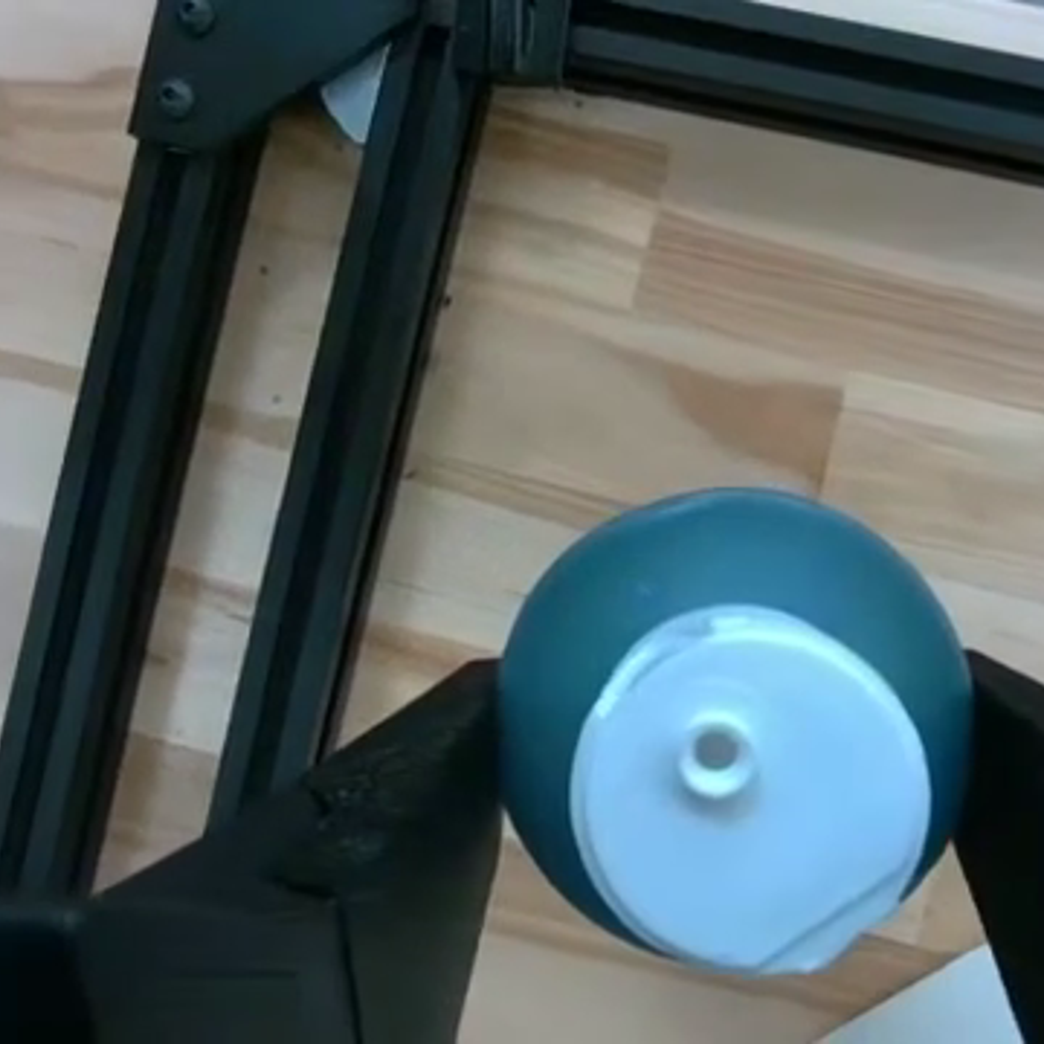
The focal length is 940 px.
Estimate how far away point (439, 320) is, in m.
0.236
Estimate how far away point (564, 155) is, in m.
0.234
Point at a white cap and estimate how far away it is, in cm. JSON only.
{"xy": [746, 772], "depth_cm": 7.9}
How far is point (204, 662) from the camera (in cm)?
24.1
